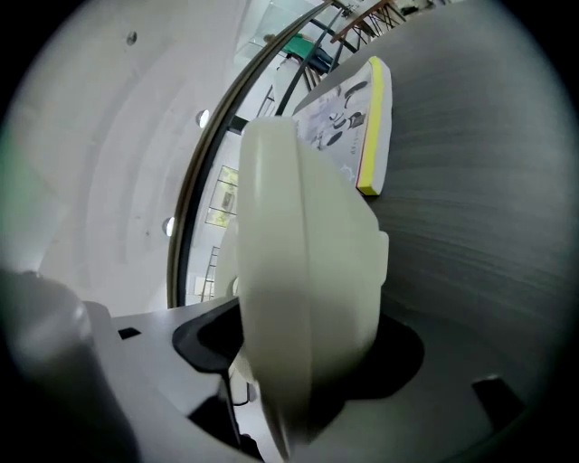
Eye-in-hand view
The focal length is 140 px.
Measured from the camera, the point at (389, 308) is 3 inches away.
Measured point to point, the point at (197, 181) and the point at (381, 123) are 20 inches apart.
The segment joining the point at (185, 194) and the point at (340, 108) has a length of 20 inches.
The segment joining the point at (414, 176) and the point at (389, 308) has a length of 4 inches.
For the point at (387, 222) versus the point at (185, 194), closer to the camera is the point at (387, 222).
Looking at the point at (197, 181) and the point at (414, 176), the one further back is the point at (197, 181).
